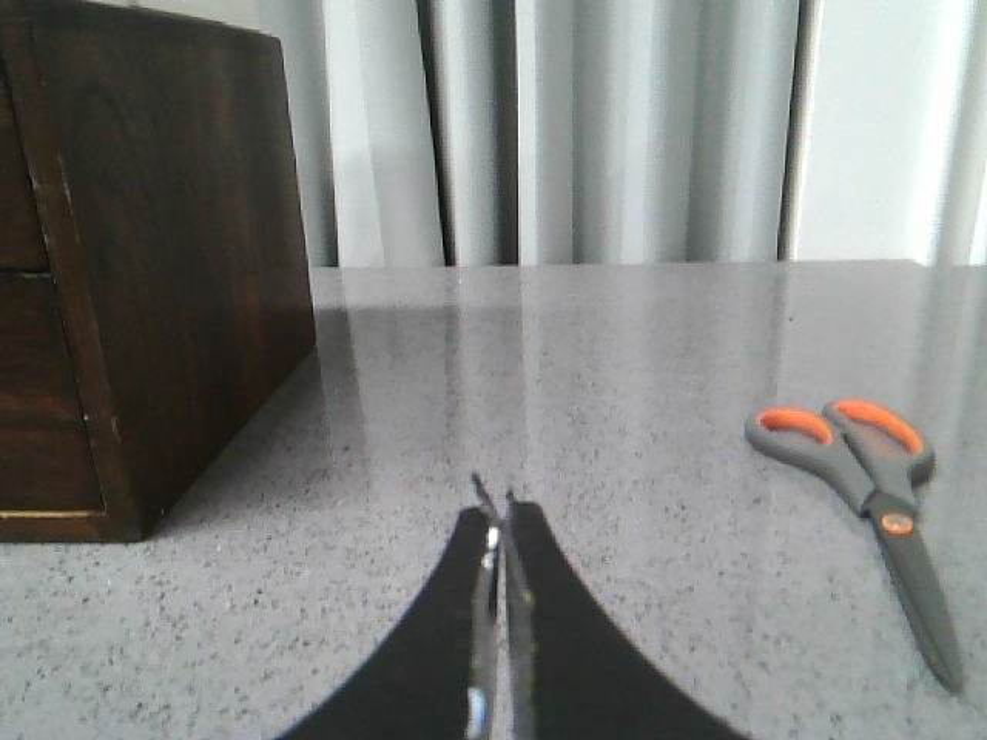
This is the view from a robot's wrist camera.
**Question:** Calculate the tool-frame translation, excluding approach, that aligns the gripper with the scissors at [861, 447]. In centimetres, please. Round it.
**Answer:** Aligning the claw with the scissors at [861, 447] in the gripper frame takes 17 cm right and 9 cm down.

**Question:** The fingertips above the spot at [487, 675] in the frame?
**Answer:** Yes.

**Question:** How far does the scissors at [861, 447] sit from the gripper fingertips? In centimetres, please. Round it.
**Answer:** Measured from the fingertips, the scissors at [861, 447] is 28 cm away.

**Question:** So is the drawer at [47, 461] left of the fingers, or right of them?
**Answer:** To line up with the drawer at [47, 461], the gripper must shift left.

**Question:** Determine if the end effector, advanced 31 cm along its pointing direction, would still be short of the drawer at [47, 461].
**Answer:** No.

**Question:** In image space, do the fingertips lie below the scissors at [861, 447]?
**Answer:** Yes.

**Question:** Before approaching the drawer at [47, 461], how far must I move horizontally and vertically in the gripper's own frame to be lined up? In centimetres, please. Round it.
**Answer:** The alignment correction needed for the drawer at [47, 461] in the gripper's own frame is 18 cm left and 7 cm down.

